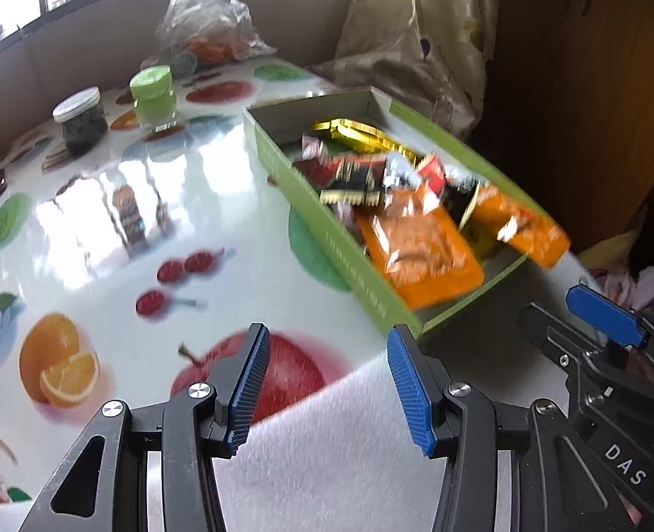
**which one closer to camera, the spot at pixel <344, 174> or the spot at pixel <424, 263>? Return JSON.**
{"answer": "spot at pixel <424, 263>"}

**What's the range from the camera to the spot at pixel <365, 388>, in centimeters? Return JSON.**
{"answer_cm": 14.2}

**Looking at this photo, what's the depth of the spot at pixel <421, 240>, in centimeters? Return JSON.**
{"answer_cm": 15.9}

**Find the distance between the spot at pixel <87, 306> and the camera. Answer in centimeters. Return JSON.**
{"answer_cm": 15.5}

